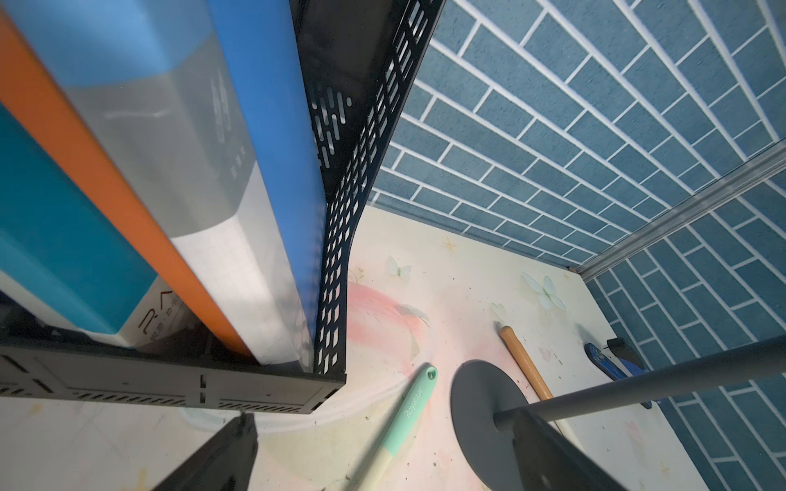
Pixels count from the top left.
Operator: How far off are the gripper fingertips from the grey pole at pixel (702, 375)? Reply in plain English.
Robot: The grey pole at pixel (702, 375) is located 22.5 centimeters from the end effector's fingertips.
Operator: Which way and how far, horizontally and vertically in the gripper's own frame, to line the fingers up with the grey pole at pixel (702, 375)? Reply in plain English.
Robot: In the tool frame, pointing the fingers straight at the grey pole at pixel (702, 375) calls for a shift of 20.8 centimeters right and 5.3 centimeters down.
